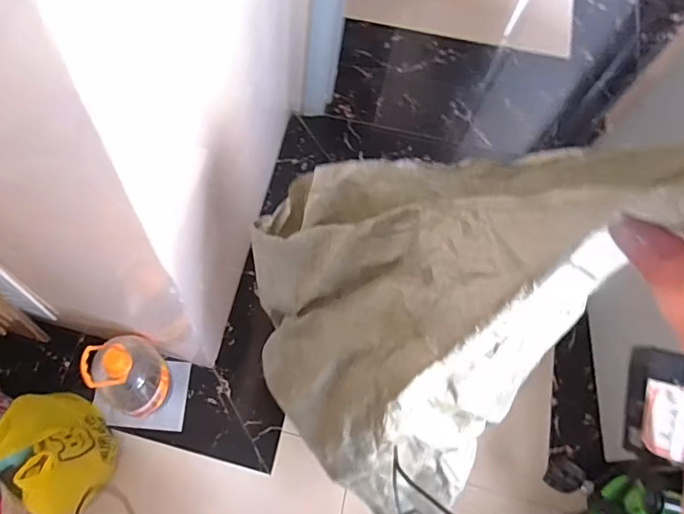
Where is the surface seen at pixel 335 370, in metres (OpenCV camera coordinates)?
(-0.012, 0.154, 0.707)

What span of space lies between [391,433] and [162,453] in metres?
0.890

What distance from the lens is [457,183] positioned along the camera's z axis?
1.962 feet

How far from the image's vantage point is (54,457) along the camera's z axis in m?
1.047

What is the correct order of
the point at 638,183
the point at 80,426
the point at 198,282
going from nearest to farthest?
the point at 638,183 < the point at 198,282 < the point at 80,426

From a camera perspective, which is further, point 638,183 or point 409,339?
point 409,339

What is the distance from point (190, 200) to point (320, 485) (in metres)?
0.804

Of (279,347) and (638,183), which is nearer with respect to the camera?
(638,183)

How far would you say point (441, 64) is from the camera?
1.897 metres

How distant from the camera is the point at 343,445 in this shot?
774 millimetres

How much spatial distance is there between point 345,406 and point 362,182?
12.35 inches

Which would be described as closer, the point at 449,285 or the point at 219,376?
the point at 449,285

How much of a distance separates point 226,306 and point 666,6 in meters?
2.093

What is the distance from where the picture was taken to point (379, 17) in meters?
2.538

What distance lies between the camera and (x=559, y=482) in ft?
4.015

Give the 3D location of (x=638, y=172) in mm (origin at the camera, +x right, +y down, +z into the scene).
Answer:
(253, -73, 499)

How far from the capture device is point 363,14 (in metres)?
2.525

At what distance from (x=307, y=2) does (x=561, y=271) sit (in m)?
0.960

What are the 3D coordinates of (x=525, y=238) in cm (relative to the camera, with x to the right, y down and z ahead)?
(16.2, -1.7, 50.1)

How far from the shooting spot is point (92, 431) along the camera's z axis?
1.151m

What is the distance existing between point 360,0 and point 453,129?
1121mm

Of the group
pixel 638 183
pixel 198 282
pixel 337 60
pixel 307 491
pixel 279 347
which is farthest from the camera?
pixel 337 60

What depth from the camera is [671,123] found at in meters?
1.478
